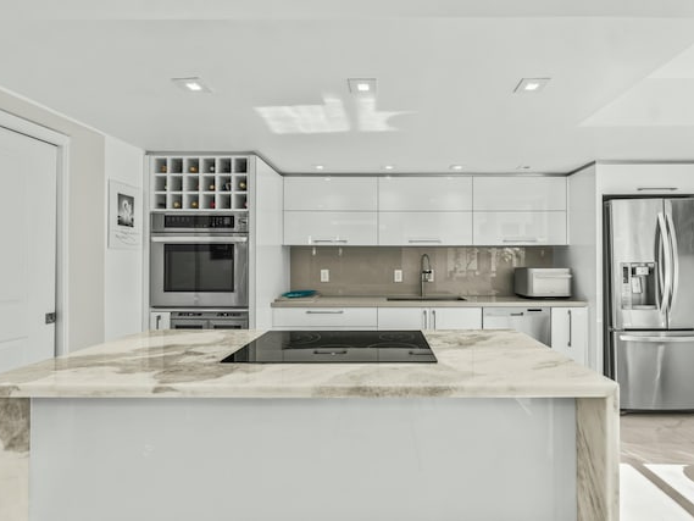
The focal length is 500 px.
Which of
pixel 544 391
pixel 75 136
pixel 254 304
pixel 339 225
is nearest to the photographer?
pixel 544 391

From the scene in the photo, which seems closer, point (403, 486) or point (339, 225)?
point (403, 486)

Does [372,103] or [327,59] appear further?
[372,103]

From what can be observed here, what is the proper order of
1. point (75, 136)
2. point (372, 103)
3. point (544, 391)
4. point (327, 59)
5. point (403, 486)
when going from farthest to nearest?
point (75, 136), point (372, 103), point (327, 59), point (403, 486), point (544, 391)

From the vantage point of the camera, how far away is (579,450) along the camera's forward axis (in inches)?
59.8

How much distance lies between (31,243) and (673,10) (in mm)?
3173

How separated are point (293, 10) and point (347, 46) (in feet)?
0.93

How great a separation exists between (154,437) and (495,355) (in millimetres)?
1139

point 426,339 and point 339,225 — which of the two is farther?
point 339,225

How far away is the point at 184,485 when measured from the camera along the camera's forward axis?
5.17 feet

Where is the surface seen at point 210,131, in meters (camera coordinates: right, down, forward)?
(-0.88, -0.84, 3.28)

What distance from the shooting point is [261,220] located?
4027mm

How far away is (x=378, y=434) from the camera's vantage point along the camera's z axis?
1.58 m

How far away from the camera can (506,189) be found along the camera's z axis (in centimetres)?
465

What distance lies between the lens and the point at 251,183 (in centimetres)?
390

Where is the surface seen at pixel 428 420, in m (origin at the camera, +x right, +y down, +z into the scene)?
(0.26, 0.50, 1.57)

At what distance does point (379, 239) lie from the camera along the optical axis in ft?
15.4

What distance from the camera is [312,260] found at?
507 centimetres

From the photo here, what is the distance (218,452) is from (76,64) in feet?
5.62

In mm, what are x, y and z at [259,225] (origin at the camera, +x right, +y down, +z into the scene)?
(-689, -279, 3966)

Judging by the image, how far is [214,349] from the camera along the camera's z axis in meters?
1.87

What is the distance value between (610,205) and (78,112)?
155 inches

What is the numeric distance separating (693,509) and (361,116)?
8.94ft
